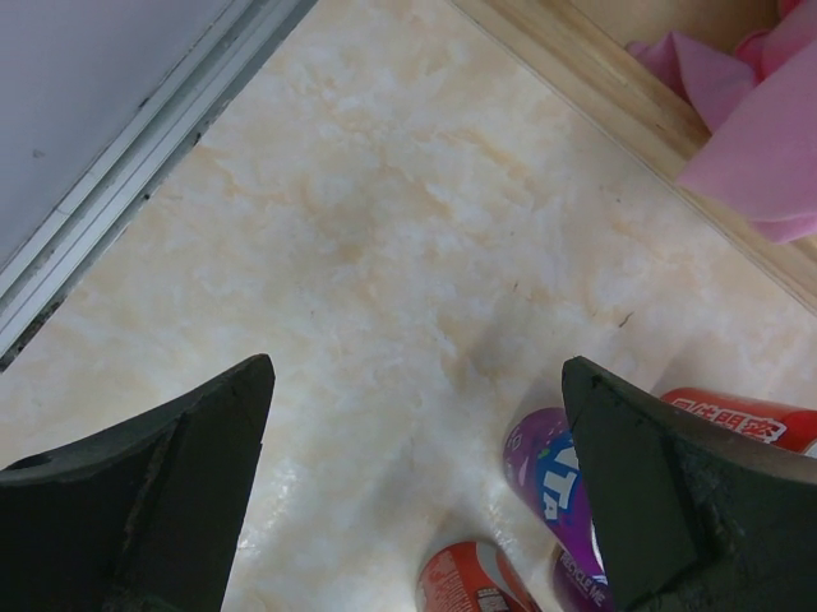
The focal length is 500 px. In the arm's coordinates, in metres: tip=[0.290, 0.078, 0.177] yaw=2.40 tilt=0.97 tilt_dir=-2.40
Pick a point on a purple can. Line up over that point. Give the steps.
Purple can: at (549, 478)
Spot straight below the gripper: (388, 362)
Gap right in the picture ≈ 0.073 m
Gap up in the picture ≈ -0.055 m
Picture right, in the arm's axes = (cos(yaw), sin(yaw)) = (cos(2.40), sin(2.40)) = (-0.737, 0.675)
Picture up, in the arm's axes = (-sin(yaw), cos(yaw)) = (-0.675, -0.737)
Move = gap right * picture right + gap up * picture up = 0.073 * (-0.737, 0.675) + (-0.055) * (-0.675, -0.737) = (-0.017, 0.090) m
Goal = tip + move = (0.290, 0.078) + (-0.017, 0.090) = (0.273, 0.168) m
Length of the move = sqrt((-0.017)^2 + 0.090^2) = 0.092 m
Lined up before moving (within 0.02 m)? 0.092 >= 0.02, so no
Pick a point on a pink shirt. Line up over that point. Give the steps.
Pink shirt: at (766, 102)
Spot straight below the gripper: (388, 362)
Gap right in the picture ≈ 0.153 m
Gap up in the picture ≈ 0.110 m
Picture right, in the arm's axes = (cos(yaw), sin(yaw)) = (cos(2.40), sin(2.40)) = (-0.737, 0.675)
Picture up, in the arm's axes = (-sin(yaw), cos(yaw)) = (-0.675, -0.737)
Move = gap right * picture right + gap up * picture up = 0.153 * (-0.737, 0.675) + 0.110 * (-0.675, -0.737) = (-0.187, 0.022) m
Goal = tip + move = (0.290, 0.078) + (-0.187, 0.022) = (0.103, 0.100) m
Length of the move = sqrt((-0.187)^2 + 0.022^2) = 0.188 m
Lined up before moving (within 0.02 m)? 0.188 >= 0.02, so no
